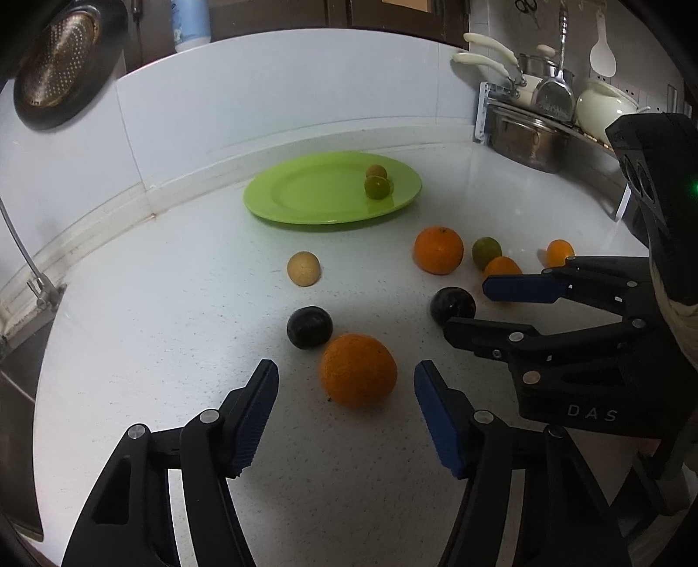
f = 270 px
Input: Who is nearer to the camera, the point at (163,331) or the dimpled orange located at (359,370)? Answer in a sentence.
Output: Of the point at (163,331) and the dimpled orange located at (359,370), the shallower in depth is the dimpled orange located at (359,370).
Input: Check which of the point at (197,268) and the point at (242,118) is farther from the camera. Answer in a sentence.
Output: Looking at the point at (197,268) and the point at (242,118), the one further back is the point at (242,118).
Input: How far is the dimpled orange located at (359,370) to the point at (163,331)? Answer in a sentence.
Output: The dimpled orange located at (359,370) and the point at (163,331) sit about 0.165 m from each other.
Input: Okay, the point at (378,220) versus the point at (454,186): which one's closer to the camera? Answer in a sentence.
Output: Of the point at (378,220) and the point at (454,186), nearest the camera position is the point at (378,220).
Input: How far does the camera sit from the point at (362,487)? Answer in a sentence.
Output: In camera coordinates, the point at (362,487) has a depth of 0.108 m.
